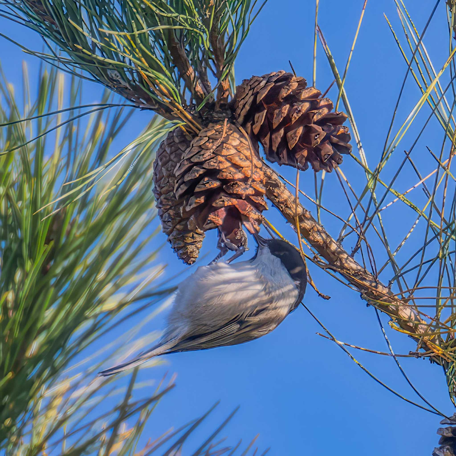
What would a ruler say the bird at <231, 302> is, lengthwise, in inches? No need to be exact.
roughly 4 inches
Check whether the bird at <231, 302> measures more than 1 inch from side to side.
yep
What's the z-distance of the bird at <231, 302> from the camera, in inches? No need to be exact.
roughly 13 inches
